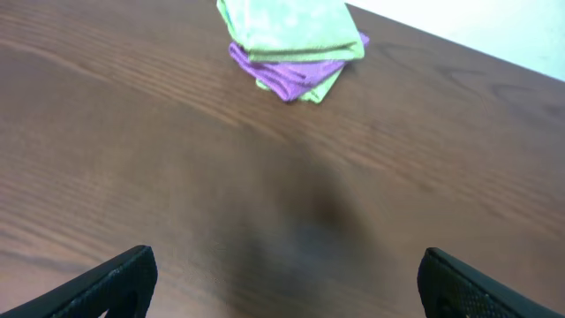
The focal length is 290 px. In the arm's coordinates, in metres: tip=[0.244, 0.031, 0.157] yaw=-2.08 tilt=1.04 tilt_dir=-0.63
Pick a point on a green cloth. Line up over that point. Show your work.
Green cloth: pixel (285, 30)
Where the gripper would land: (240, 309)
Error right in the picture ≈ 0.018 m
Error up in the picture ≈ 0.265 m
Picture right, in the arm's axes = (cos(yaw), sin(yaw)) = (cos(-2.08), sin(-2.08)) = (-0.487, -0.873)
Picture up, in the arm's axes = (-sin(yaw), cos(yaw)) = (0.873, -0.487)
Move = error right × picture right + error up × picture up = 0.018 × (-0.487, -0.873) + 0.265 × (0.873, -0.487) = (0.223, -0.145) m
Goal = tip + move = (0.244, 0.031) + (0.223, -0.145) = (0.467, -0.114) m
Length of the move = √(0.223² + (-0.145)²) = 0.266 m
Lined up already (within 0.02 m)? 0.266 ≥ 0.02, so no
